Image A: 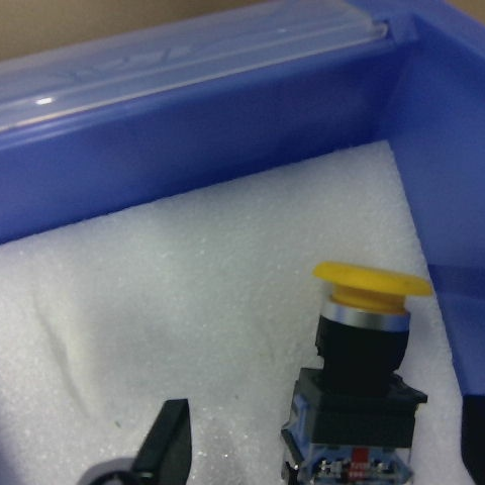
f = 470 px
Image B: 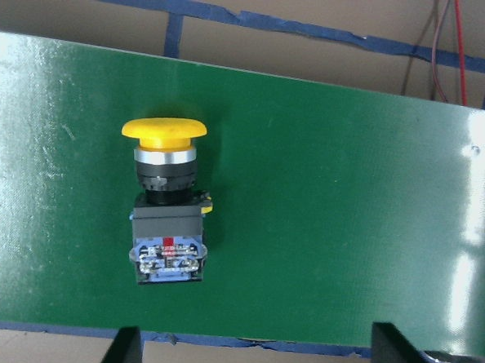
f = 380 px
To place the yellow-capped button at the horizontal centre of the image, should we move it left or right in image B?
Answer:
Right
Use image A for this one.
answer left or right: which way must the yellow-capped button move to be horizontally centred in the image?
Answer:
Left
